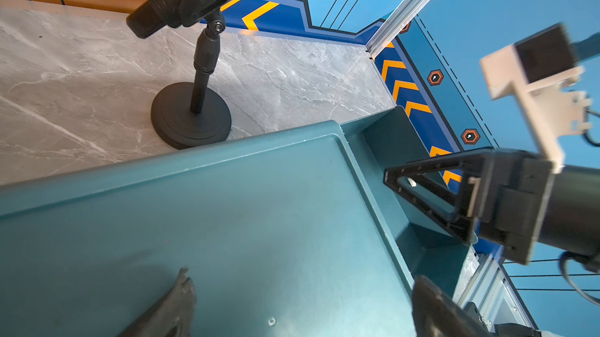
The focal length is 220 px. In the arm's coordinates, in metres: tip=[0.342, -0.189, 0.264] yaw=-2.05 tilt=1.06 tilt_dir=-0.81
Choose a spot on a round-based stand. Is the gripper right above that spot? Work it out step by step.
Round-based stand: at (185, 130)
Spot straight below the gripper: (280, 289)
Gap right in the picture ≈ -0.074 m
Gap up in the picture ≈ 0.197 m
Picture right, in the arm's axes = (cos(yaw), sin(yaw)) = (cos(-2.05), sin(-2.05)) = (-0.461, -0.887)
Picture up, in the arm's axes = (-sin(yaw), cos(yaw)) = (0.887, -0.461)
Move = gap right × picture right + gap up × picture up = -0.074 × (-0.461, -0.887) + 0.197 × (0.887, -0.461) = (0.209, -0.025) m
Goal = tip + move = (0.342, -0.189) + (0.209, -0.025) = (0.551, -0.214) m
Length of the move = √(0.209² + (-0.025)²) = 0.210 m
Lined up (within 0.02 m)? 0.210 ≥ 0.02, so no
